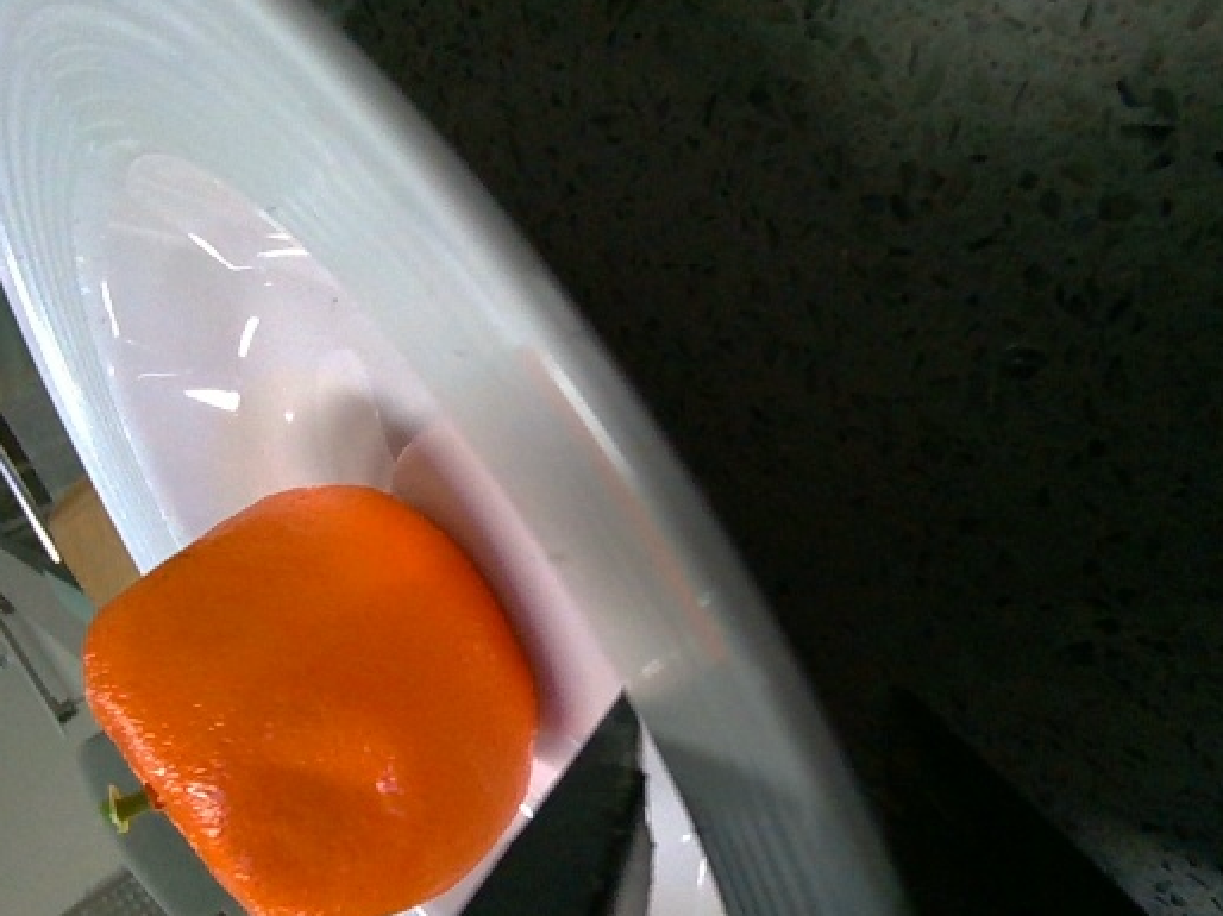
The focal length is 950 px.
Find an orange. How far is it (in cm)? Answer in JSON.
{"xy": [312, 684], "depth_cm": 13.0}
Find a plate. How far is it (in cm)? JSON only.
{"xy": [270, 291], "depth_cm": 15.0}
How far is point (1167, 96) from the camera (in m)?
0.063
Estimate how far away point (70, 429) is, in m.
0.197
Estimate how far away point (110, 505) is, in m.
0.209
